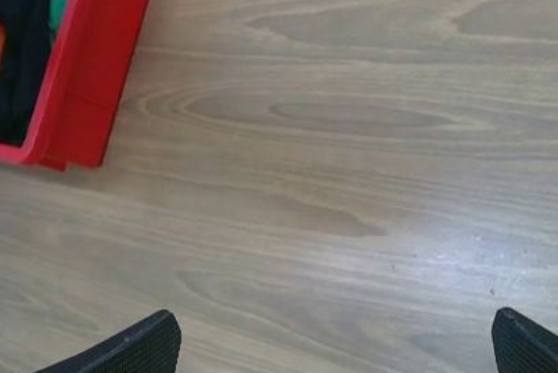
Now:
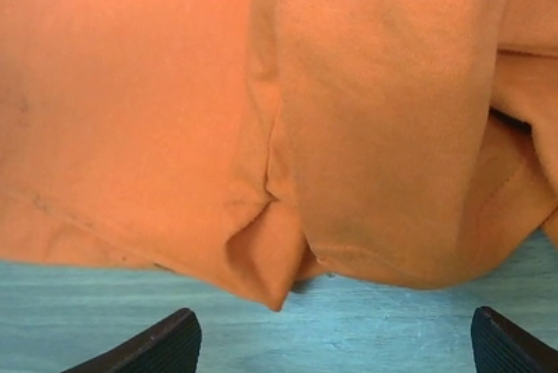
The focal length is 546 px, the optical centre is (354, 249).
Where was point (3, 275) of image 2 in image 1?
[261, 246]
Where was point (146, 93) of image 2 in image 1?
[404, 158]
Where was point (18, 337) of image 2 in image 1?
[255, 289]
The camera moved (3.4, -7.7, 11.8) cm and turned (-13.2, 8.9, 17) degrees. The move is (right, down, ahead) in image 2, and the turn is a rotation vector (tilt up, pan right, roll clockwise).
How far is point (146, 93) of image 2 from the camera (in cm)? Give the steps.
In image 1: (404, 158)
Lens distortion: small
Corrected for the turn = (404, 158) rotated by (13.2, -8.9, -17) degrees = (270, 24)
Parallax in x = 270 − 146 = 124 px
Pixels from centre = 270 − 354 = -84 px
Depth = (focal length × move right − pixels from centre × move ahead) ÷ parallax = (546 × 3.4 − (-84) × 11.8) ÷ 124 = (1856.4 − (-991.2)) ÷ 124 = 2847.6 ÷ 124 = 23.0 cm
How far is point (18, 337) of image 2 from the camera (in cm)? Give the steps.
In image 1: (255, 289)
Lens distortion: small
Corrected for the turn = (255, 289) rotated by (13.2, -8.9, -17) degrees = (163, 205)
Parallax in x = 163 − 18 = 145 px
Pixels from centre = 163 − 354 = -191 px
Depth = (focal length × move right − pixels from centre × move ahead) ÷ parallax = (546 × 3.4 − (-191) × 11.8) ÷ 145 = (1856.4 − (-2253.8)) ÷ 145 = 4110.2 ÷ 145 = 28.3 cm
